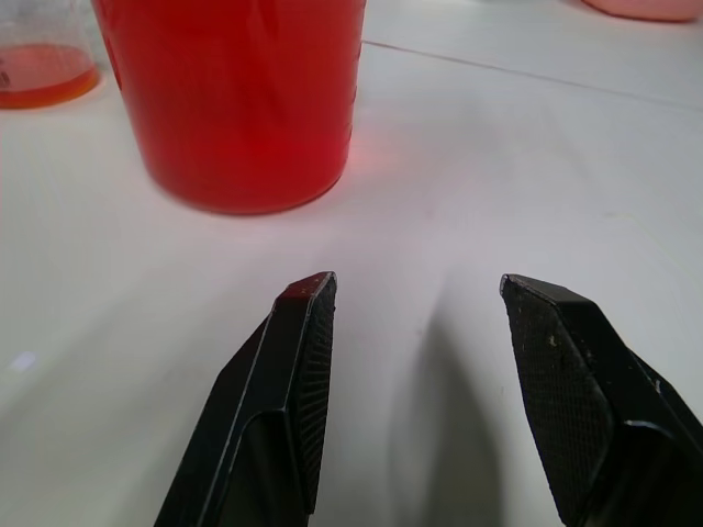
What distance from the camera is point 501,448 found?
0.325ft

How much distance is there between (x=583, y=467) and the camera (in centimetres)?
6.3

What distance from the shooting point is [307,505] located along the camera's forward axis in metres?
0.069

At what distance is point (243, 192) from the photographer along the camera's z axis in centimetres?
14.4

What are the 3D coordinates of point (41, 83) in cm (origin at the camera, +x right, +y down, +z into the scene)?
(-13.5, -8.0, 18.9)

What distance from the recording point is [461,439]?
0.327 feet

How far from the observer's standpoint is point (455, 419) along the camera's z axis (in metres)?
0.102

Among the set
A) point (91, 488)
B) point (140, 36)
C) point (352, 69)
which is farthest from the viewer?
point (352, 69)

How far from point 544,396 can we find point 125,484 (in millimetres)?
85

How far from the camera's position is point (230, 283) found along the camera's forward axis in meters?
0.126

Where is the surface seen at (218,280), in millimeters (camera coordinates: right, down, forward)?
(-37, 5, 127)

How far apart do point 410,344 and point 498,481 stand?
0.037m

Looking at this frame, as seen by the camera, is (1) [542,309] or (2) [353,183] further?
(2) [353,183]

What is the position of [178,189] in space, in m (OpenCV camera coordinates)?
(-0.057, -0.025, 0.146)

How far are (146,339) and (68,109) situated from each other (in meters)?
0.137

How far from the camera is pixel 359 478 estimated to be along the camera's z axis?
9.1 cm

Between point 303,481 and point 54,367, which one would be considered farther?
point 54,367

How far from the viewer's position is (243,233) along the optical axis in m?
0.143

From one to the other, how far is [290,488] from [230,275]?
7.5 centimetres

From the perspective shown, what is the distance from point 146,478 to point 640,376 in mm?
94

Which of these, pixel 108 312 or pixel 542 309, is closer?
pixel 542 309

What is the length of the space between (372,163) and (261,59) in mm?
68

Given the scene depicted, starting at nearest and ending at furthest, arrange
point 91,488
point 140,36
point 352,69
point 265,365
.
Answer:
point 265,365 < point 91,488 < point 140,36 < point 352,69
